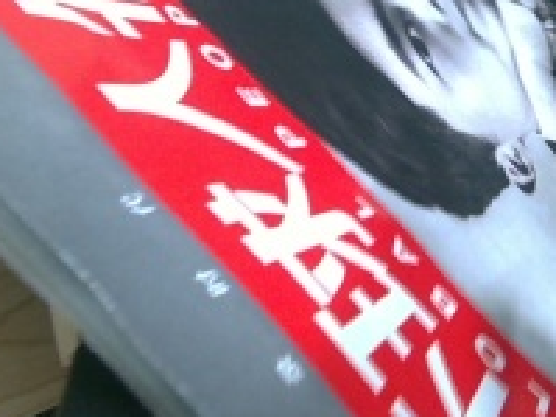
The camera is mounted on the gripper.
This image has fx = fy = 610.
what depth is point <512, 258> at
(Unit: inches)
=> About 6.2 in.
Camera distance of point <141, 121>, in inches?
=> About 3.4 in.
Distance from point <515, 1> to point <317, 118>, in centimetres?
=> About 15.3 cm.
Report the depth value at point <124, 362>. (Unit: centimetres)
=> About 6.6 cm.
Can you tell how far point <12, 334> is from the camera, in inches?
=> About 5.5 in.
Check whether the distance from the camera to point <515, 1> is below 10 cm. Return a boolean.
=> False
